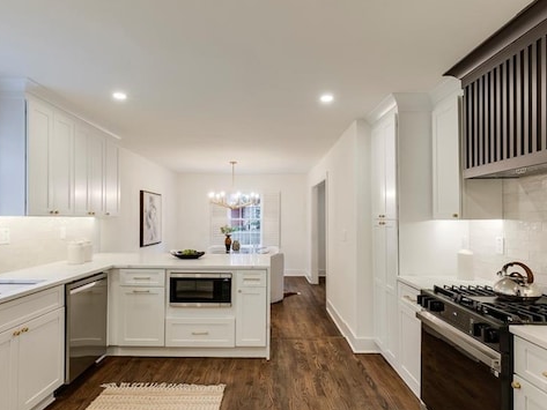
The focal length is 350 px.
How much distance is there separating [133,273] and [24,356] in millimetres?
1282

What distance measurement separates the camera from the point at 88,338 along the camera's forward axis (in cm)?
305

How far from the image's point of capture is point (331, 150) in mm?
5432

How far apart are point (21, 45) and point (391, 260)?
3.27 m

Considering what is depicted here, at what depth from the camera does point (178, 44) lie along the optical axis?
222cm

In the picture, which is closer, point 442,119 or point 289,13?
point 289,13

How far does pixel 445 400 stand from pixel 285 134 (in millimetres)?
3341

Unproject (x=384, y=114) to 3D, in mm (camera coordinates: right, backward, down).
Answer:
(1083, -3481, -876)

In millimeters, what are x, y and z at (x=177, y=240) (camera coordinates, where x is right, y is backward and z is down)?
(-2317, -8414, 872)

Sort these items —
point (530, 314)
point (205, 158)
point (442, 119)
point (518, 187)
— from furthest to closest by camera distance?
point (205, 158)
point (442, 119)
point (518, 187)
point (530, 314)

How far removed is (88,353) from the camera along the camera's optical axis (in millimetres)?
3056

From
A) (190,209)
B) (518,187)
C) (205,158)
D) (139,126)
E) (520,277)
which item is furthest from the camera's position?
(190,209)

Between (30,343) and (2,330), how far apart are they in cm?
29

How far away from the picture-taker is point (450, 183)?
9.27 feet

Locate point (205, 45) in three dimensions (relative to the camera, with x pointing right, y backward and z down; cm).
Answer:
(-43, -223, -99)

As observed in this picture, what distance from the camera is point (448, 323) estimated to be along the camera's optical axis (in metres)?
2.05

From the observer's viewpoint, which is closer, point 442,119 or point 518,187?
point 518,187

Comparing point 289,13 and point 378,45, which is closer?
point 289,13

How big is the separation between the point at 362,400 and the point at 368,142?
2.55m

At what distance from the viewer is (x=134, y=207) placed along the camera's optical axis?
589 centimetres

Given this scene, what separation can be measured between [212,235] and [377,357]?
561 cm

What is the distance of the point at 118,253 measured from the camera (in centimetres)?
490

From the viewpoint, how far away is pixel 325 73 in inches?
104
